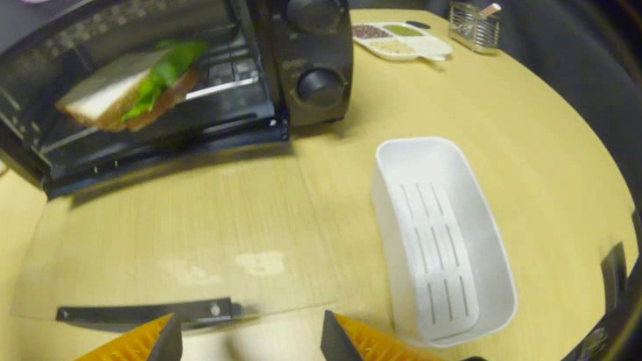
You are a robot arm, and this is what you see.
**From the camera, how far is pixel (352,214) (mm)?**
220mm.

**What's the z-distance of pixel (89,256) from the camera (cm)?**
18.3cm.

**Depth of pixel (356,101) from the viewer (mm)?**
320mm.

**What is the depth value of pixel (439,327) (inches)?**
6.2in.

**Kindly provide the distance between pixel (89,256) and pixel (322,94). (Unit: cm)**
25.5cm.

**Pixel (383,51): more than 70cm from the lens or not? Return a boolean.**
False

